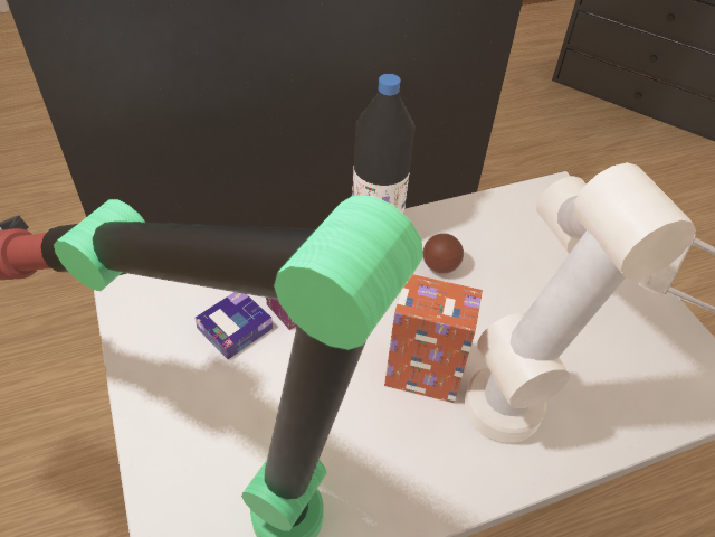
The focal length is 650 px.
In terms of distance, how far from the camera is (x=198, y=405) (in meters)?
0.905

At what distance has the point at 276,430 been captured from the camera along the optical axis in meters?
0.592

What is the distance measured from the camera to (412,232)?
0.407m

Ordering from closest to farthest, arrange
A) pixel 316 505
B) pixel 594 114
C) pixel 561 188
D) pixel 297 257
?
pixel 297 257 < pixel 316 505 < pixel 561 188 < pixel 594 114

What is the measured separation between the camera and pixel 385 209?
40.3cm

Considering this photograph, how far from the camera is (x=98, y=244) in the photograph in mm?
635

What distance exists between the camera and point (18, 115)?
7.832 feet

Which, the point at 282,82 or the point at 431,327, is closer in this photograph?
the point at 431,327

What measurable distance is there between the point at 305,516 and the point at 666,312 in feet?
2.180

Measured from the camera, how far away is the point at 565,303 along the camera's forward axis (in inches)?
28.68

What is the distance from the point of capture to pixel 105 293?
40.53 inches

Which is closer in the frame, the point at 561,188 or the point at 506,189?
the point at 561,188

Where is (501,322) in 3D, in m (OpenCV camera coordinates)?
(0.182, 0.069, 0.826)

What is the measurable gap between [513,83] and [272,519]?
2331 millimetres

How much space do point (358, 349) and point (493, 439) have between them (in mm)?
500

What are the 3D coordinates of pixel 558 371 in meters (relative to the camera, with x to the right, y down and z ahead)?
(0.241, 0.124, 0.785)

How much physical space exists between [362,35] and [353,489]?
821 mm

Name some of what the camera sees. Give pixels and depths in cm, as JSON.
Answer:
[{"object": "ball", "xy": [442, 253], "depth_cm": 104.0}, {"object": "box", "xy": [431, 337], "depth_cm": 82.8}, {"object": "bottle", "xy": [383, 145], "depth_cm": 93.9}]
